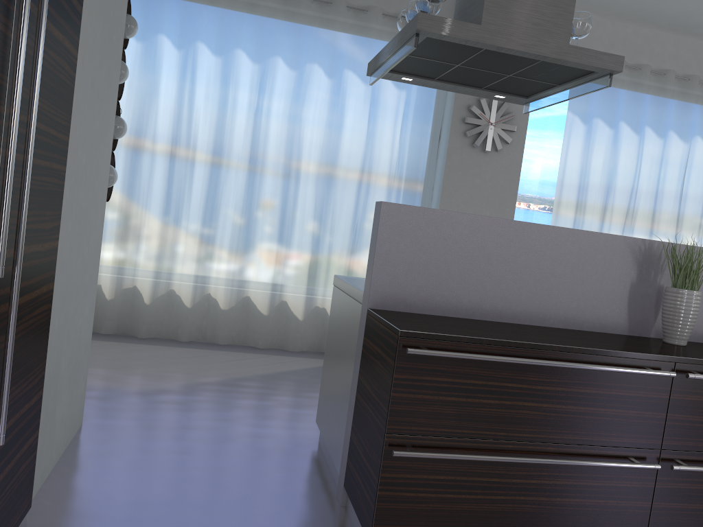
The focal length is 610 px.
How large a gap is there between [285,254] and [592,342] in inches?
135

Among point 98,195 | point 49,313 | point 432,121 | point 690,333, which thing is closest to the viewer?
point 49,313

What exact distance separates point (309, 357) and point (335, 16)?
2.97 meters

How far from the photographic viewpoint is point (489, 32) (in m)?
2.60

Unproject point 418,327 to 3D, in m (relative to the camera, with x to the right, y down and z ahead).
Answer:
(0.24, 0.23, 2.18)

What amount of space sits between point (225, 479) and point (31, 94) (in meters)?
1.85

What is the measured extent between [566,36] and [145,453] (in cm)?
269

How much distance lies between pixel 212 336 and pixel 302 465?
258 cm

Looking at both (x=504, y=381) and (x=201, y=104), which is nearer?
(x=504, y=381)

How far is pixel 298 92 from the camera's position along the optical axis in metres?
5.29

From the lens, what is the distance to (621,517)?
91.1 inches

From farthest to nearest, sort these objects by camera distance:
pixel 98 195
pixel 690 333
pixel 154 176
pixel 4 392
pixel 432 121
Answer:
pixel 432 121 > pixel 154 176 > pixel 98 195 > pixel 690 333 > pixel 4 392

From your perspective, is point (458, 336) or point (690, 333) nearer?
point (458, 336)

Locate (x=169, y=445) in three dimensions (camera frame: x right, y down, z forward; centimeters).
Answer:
(-89, 89, 298)

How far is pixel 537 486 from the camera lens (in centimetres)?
223

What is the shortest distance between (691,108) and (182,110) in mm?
4899

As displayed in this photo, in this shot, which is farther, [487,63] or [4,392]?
[487,63]

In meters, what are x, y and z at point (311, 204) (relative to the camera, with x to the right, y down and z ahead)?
(-0.35, -0.52, 5.36)

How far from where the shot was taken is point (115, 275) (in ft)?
16.7

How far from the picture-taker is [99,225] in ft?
9.66

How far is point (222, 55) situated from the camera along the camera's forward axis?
16.7 ft

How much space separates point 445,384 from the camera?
2.12 metres

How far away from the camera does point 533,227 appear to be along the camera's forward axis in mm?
2649
